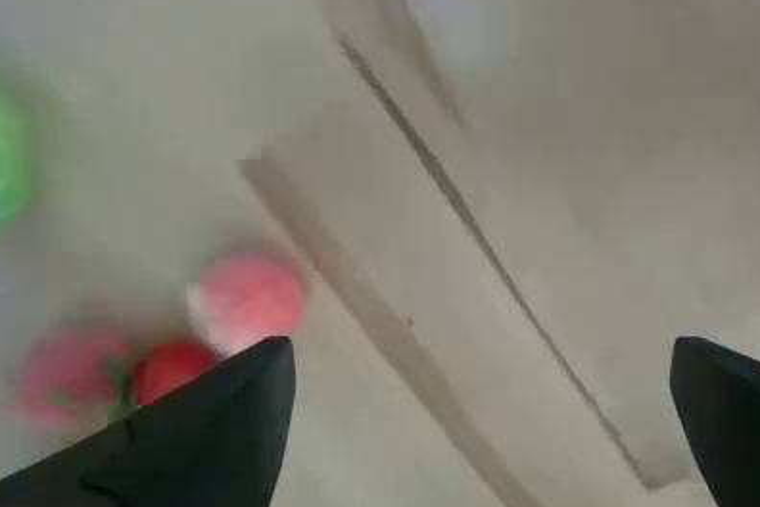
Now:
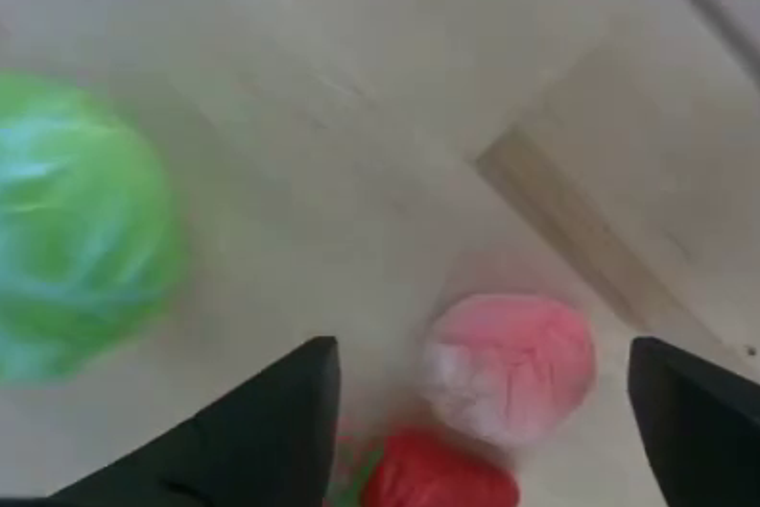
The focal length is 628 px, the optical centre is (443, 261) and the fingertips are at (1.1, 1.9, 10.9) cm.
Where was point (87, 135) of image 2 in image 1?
out of view
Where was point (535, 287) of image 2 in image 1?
[270, 255]
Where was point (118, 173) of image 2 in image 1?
out of view
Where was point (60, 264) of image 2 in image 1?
out of view
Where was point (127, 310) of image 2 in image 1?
out of view
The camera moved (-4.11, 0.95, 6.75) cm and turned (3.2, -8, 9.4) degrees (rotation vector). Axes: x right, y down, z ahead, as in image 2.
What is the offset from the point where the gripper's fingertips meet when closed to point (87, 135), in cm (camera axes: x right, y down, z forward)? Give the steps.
Match in image 1: out of view, so can't triangulate
Depth ~ 9.5 cm
Right of the camera = (x - centre x) * depth / focal length = (87 - 443) * 9.5 / 628 = -5.4 cm
Down from the camera = (y - centre y) * depth / focal length = (135 - 261) * 9.5 / 628 = -1.9 cm
From the fingertips = (right, down, depth) - fingertips = (-5.4, -1.9, 9.5) - (1.1, 1.9, 10.9) = (-6.5, -3.8, -1.4) cm
Would closing now pinch that exact spot? no
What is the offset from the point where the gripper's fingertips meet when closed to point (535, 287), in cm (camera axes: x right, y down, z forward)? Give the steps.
Match in image 1: (270, 255)
Lens distortion: small
Corrected for the turn = (270, 255) rotated by (-3.2, 8, -9.4) degrees = (365, 310)
Parallax in x = 365 - 535 = -170 px
Pixels from centre = 365 - 443 = -78 px
Depth = (focal length * move right - pixels from centre * move ahead) / parallax = (628 * (-4.11) - (-78) * 6.75) / (-170) = (-2581.08 - (-526.5)) / (-170) = -2054.58 / (-170) = 12.1 cm
Right of the camera = (x - centre x) * depth / focal length = (535 - 443) * 12.1 / 628 = 1.8 cm
Down from the camera = (y - centre y) * depth / focal length = (287 - 261) * 12.1 / 628 = 0.5 cm
From the fingertips = (right, down, depth) - fingertips = (1.8, 0.5, 12.1) - (1.1, 1.9, 10.9) = (0.7, -1.4, 1.2) cm
Would closing now pinch that exact spot? no
